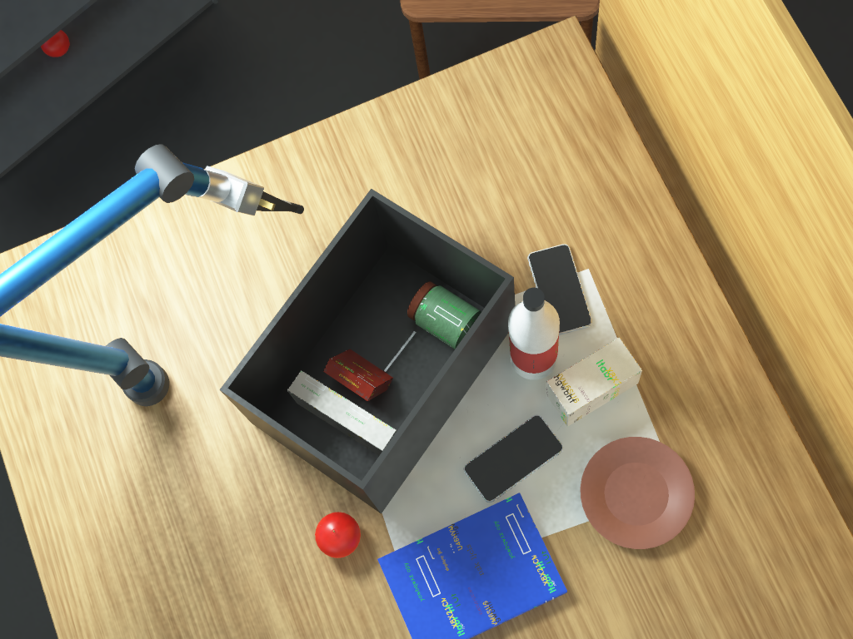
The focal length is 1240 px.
Estimate the real-world distance between the phone at (561, 286) and the jar at (442, 314).
A: 0.2 metres B: 0.1 metres
A
Tell me the distance from the viewpoint to the phone at (561, 286).
A: 0.9 metres B: 0.6 metres C: 2.0 metres D: 1.3 metres
C
Give me the range from the camera to the box at (341, 413).
A: 4.1 metres B: 1.9 metres
B
what depth is the jar at (442, 314) at
A: 0.9 metres B: 2.0 metres
B
If I'm looking through this camera, how far away is the surface at (163, 104)?
A: 3.2 metres B: 2.0 metres
A
How far do you reckon the surface at (482, 362) is from the surface at (516, 582)?
A: 0.3 metres B: 0.7 metres C: 0.2 metres
A
Work out how far the surface at (339, 544) is from the camera's viewpoint.
A: 3.9 metres B: 1.9 metres
B
How far back from the lens is the surface at (482, 362)?
A: 1.1 metres B: 3.7 metres C: 0.6 metres D: 2.0 metres
D
